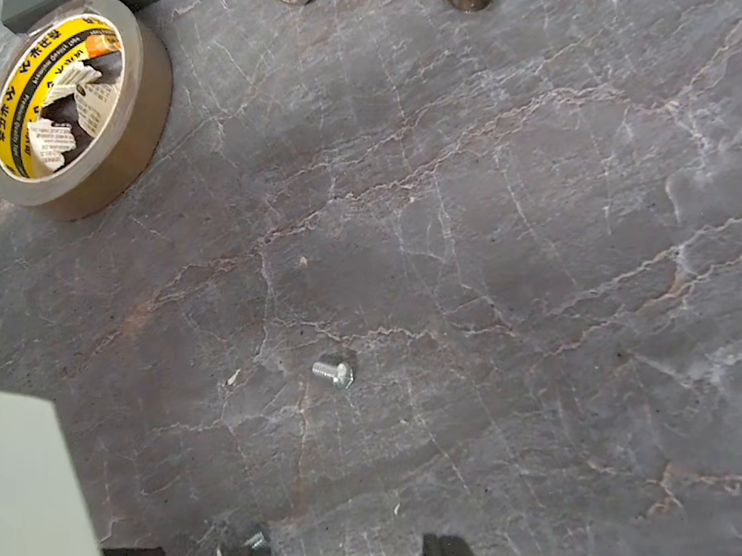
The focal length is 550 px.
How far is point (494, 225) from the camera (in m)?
0.184
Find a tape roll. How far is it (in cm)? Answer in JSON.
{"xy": [70, 140], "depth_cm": 26.5}
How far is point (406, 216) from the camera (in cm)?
19.7
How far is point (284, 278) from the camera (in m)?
0.209
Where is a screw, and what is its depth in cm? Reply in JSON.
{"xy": [333, 368], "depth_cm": 18.6}
